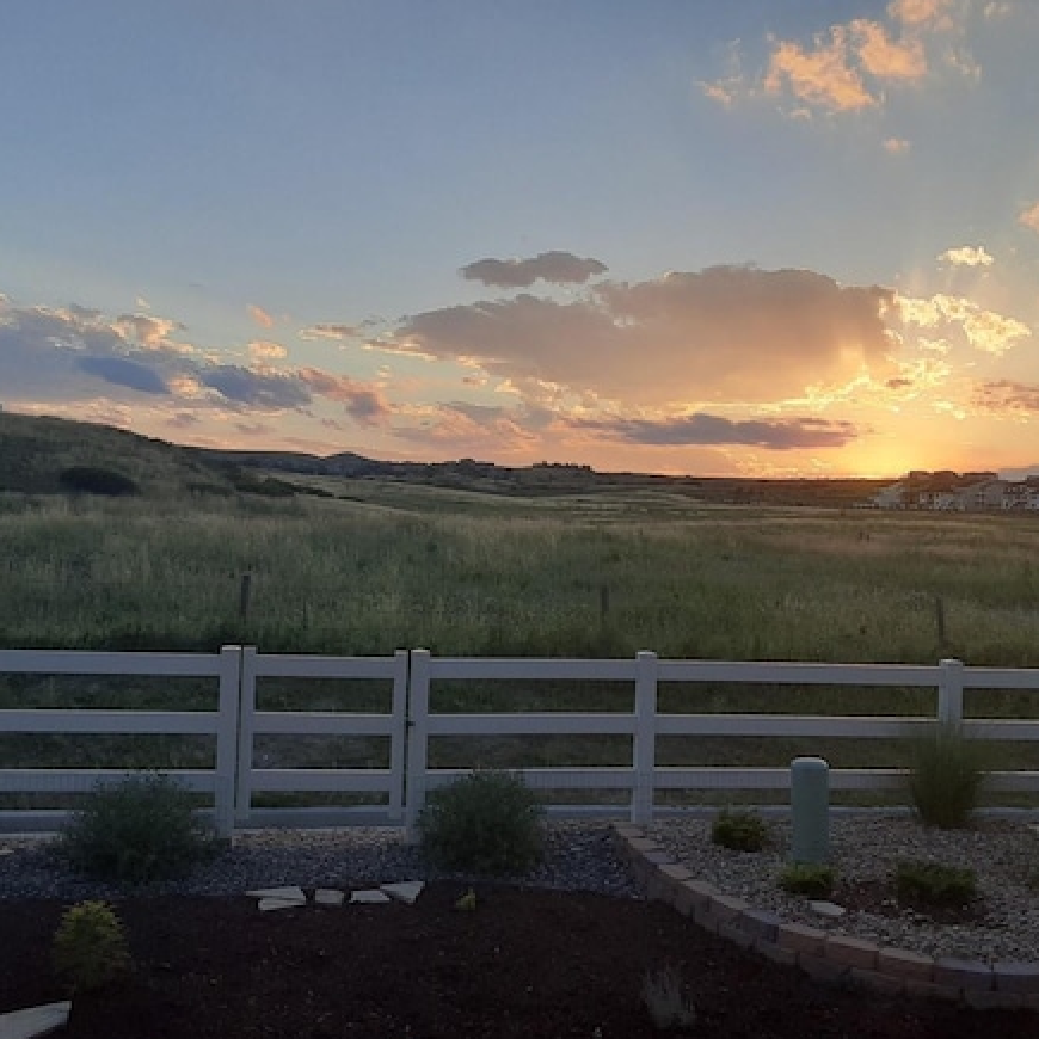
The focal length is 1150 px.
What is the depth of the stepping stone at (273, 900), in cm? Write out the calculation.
Endpoints: (247, 895), (302, 889)
Physical size ≈ 27.2 cm
Size in pixels = sqrt((302 - 247)^2 + (895 - 889)^2) = 55 px
Depth = focal length * physical size / size in pixels = 1150 * 27.2 / 55 = 568.7 cm
